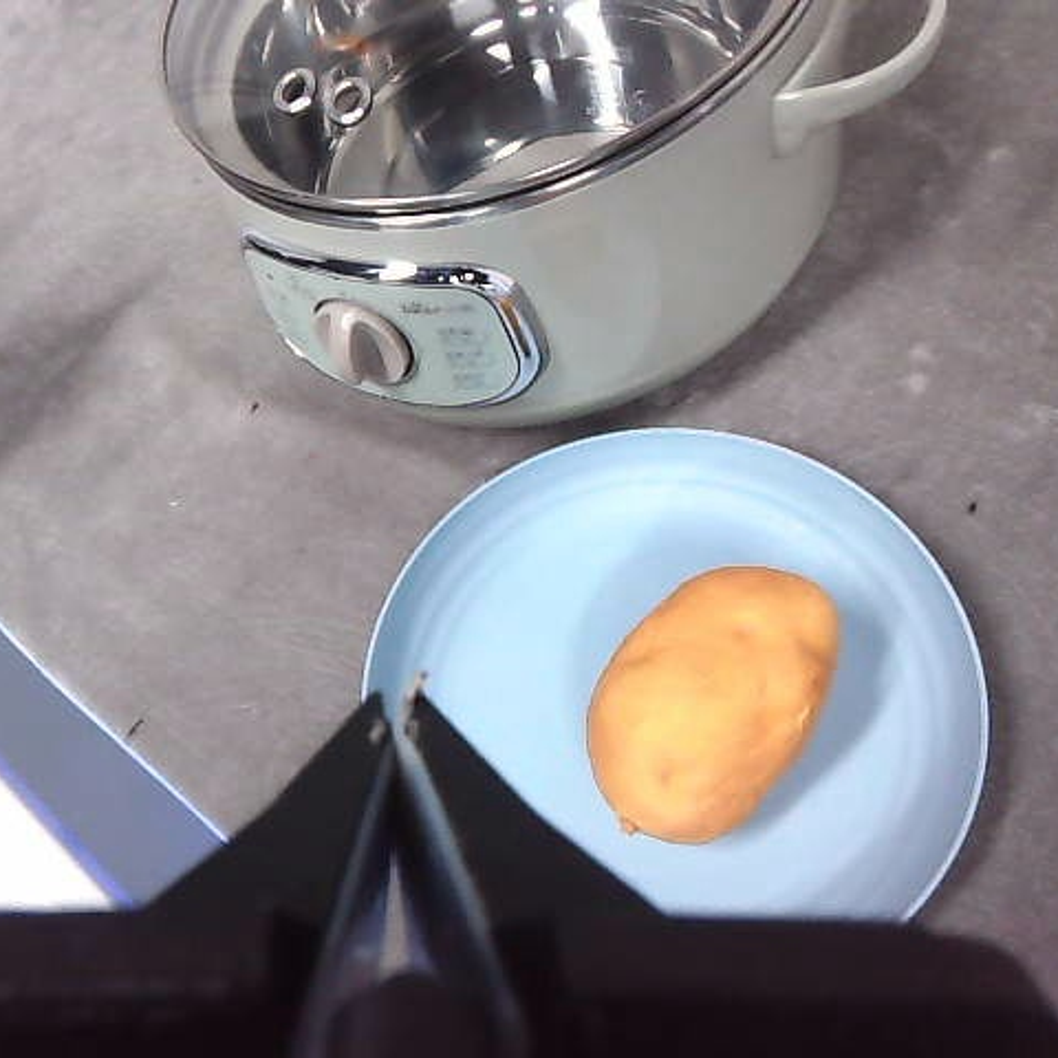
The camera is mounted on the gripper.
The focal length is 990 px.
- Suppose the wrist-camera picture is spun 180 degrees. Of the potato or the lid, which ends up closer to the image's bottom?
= the lid
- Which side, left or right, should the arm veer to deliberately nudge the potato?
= right
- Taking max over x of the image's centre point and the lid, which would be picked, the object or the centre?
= the centre
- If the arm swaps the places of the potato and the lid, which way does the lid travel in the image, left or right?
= right
